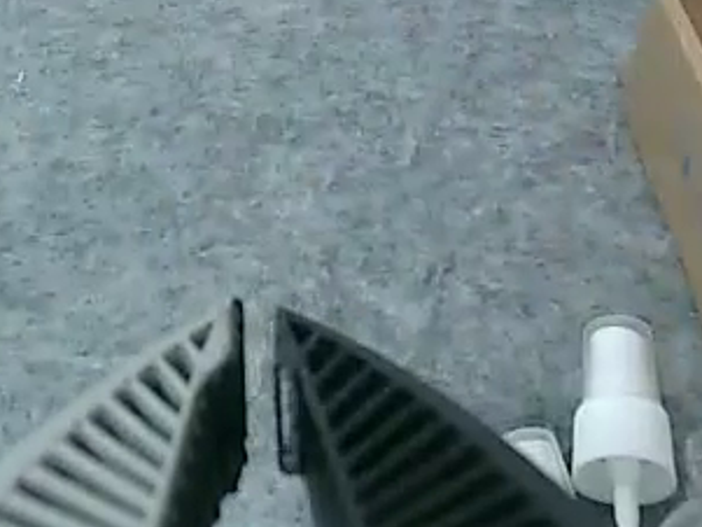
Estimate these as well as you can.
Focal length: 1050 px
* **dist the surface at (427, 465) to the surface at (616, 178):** 29.9 cm
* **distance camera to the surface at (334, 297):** 35.8 cm
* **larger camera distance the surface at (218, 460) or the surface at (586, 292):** The surface at (586, 292)
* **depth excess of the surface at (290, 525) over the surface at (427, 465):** 20.9 cm
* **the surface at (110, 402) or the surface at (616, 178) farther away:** The surface at (616, 178)
